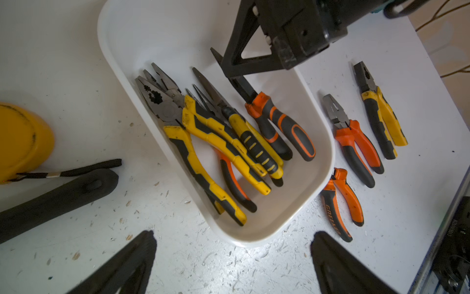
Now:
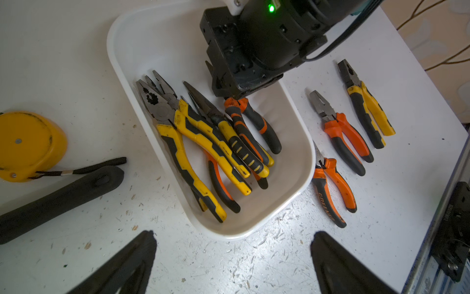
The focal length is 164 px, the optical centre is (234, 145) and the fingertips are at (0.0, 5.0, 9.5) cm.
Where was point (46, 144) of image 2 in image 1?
[28, 142]
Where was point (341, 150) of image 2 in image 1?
[352, 160]
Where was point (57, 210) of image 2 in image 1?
[42, 216]
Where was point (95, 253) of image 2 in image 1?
[84, 264]
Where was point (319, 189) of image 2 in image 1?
[326, 200]
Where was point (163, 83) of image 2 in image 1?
[164, 78]
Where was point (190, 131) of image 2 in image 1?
[201, 131]
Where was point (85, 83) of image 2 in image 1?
[76, 72]
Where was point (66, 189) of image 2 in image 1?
[53, 194]
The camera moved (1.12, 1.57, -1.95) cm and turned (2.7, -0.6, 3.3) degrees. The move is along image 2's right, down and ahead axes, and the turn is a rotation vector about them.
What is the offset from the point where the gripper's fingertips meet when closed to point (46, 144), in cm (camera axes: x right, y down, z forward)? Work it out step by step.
Same point in image 1: (28, 142)
Lens distortion: small
Without the rotation = (28, 142) rotated by (-2.7, 0.6, -3.3) degrees = (32, 161)
Parallax in y = 161 − 144 = 17 px
Pixels from centre = 161 − 145 = 16 px
Depth = (focal length × move down − pixels from centre × move ahead) / parallax = (164 × 1.57 − 16 × (-1.95)) / 17 = (257.48 − (-31.2)) / 17 = 288.68 / 17 = 17.0 cm
Right of the camera = (x − centre x) × depth / focal length = (46 − 234) × 17.0 / 164 = -19.5 cm
Down from the camera = (y − centre y) × depth / focal length = (144 − 145) × 17.0 / 164 = -0.1 cm
Offset = (right, down, depth) − fingertips = (-19.5, -0.1, 17.0) − (0.0, 5.0, 9.5) = (-19.5, -5.1, 7.5) cm
Between the fingers? no
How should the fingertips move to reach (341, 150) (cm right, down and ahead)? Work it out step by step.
Same point in image 1: (352, 160)
Lens distortion: small
Without the rotation = (352, 160) rotated by (-2.7, 0.6, -3.3) degrees = (356, 161)
Parallax in x = 356 − 341 = 15 px
Pixels from centre = 356 − 234 = 122 px
Depth = (focal length × move right − pixels from centre × move ahead) / parallax = (164 × 1.12 − 122 × (-1.95)) / 15 = (183.68 − (-237.9)) / 15 = 421.58 / 15 = 28.1 cm
Right of the camera = (x − centre x) × depth / focal length = (341 − 234) × 28.1 / 164 = 18.3 cm
Down from the camera = (y − centre y) × depth / focal length = (150 − 145) × 28.1 / 164 = 0.9 cm
Offset = (right, down, depth) − fingertips = (18.3, 0.9, 28.1) − (0.0, 5.0, 9.5) = (18.3, -4.1, 18.6) cm
Between the fingers? no
